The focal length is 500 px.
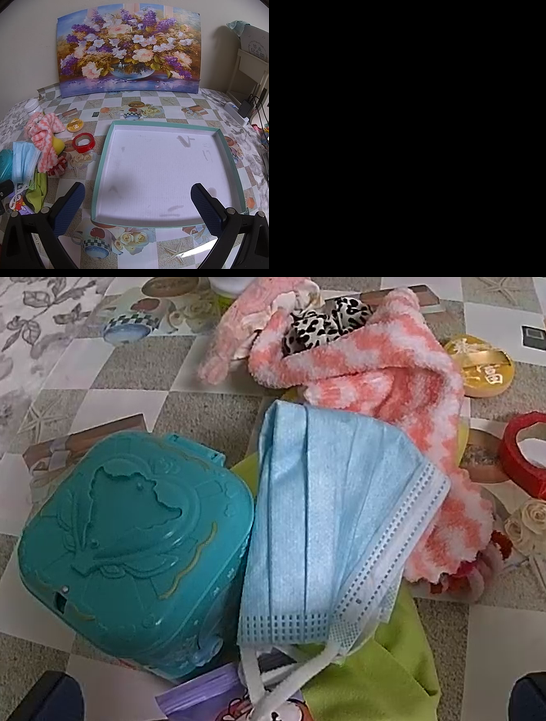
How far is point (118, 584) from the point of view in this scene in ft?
0.54

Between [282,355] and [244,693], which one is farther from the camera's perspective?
[282,355]

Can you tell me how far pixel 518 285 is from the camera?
1.190ft

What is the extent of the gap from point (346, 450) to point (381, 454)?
0.02 m

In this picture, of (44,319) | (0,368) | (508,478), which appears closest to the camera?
(508,478)

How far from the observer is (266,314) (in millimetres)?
274

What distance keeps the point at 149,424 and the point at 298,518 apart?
18.0cm

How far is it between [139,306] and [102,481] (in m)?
0.27

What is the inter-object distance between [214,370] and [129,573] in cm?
15.3

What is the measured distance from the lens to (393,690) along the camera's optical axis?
19.0cm

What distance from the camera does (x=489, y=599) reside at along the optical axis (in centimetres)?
23.1

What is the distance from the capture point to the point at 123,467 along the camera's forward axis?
188mm

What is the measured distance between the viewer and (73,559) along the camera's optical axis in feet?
0.56

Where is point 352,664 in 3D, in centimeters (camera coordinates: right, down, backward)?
(3.4, 7.0, -20.4)

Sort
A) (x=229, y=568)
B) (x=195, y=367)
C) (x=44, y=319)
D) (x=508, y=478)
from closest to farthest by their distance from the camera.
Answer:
(x=229, y=568), (x=508, y=478), (x=195, y=367), (x=44, y=319)

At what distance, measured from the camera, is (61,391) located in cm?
35.7

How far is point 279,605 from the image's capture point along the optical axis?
17.6 centimetres

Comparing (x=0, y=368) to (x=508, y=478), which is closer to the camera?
(x=508, y=478)

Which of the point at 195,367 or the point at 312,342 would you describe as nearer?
the point at 312,342

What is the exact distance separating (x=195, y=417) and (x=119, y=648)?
191 mm

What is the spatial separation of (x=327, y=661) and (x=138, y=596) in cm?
7.7

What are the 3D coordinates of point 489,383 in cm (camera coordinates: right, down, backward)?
(13.4, -7.4, -28.7)

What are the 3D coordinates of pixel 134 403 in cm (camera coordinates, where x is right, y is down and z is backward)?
(-9.6, -6.7, -33.6)
